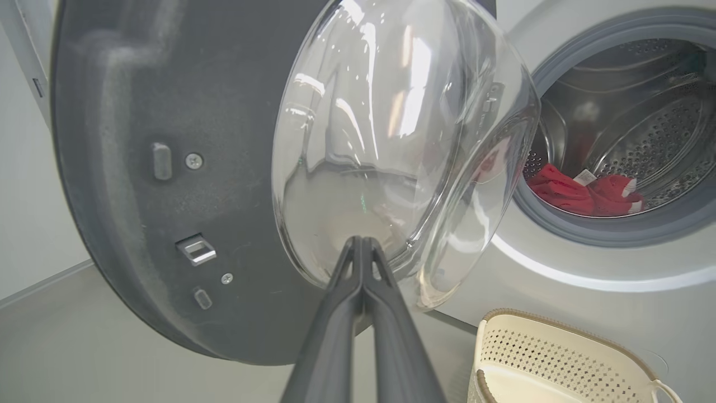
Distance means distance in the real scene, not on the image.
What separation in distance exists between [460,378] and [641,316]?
32.5 centimetres

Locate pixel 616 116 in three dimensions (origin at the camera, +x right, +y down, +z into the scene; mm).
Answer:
(599, -234, 593)

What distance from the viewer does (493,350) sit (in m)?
0.54

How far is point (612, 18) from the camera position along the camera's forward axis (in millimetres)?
315

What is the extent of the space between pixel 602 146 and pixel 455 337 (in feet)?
1.89

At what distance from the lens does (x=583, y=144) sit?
2.122ft

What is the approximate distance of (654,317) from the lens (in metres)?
0.41

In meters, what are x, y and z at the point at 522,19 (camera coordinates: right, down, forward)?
(0.226, -0.271, 0.354)

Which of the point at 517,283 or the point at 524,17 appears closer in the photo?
the point at 524,17

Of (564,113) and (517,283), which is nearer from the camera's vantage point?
(517,283)

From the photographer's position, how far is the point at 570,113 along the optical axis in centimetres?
63.9

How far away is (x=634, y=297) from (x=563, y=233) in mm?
149

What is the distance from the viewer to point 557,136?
0.67m

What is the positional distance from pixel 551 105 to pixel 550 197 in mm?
308

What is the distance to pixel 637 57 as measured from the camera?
520 mm

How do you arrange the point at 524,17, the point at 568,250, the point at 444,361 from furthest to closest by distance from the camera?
the point at 444,361 > the point at 568,250 > the point at 524,17

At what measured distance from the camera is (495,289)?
0.54 m
